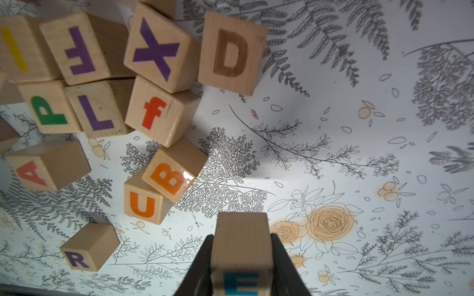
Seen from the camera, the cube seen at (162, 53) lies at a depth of 83 mm.
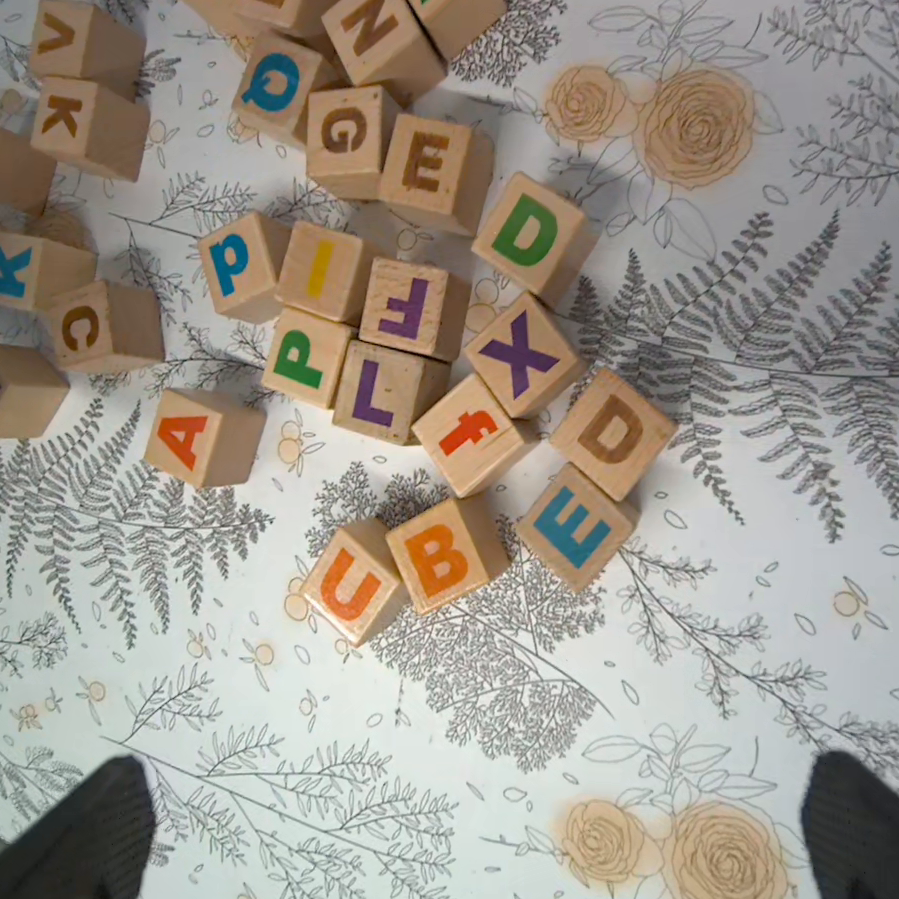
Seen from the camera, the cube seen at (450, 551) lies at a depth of 227 mm.
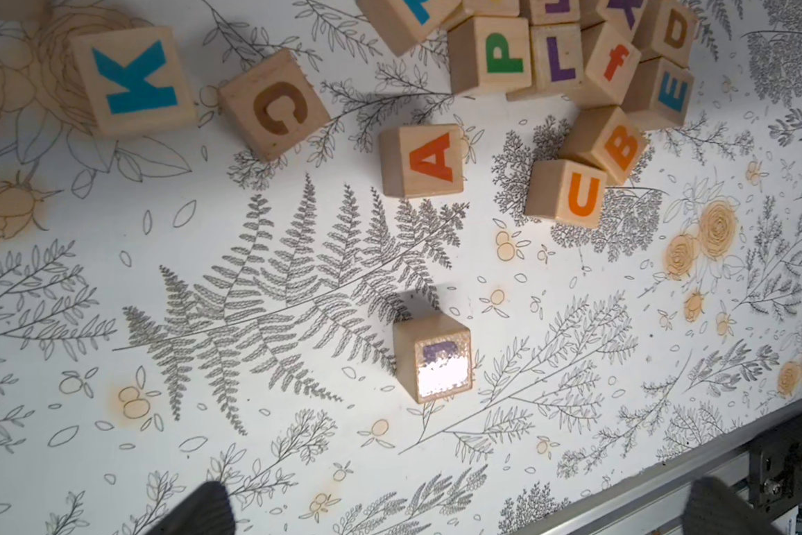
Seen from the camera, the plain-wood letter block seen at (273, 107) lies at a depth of 175 mm.
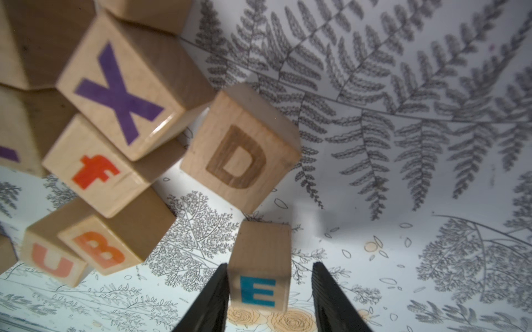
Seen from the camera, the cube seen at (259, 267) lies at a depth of 83 mm.
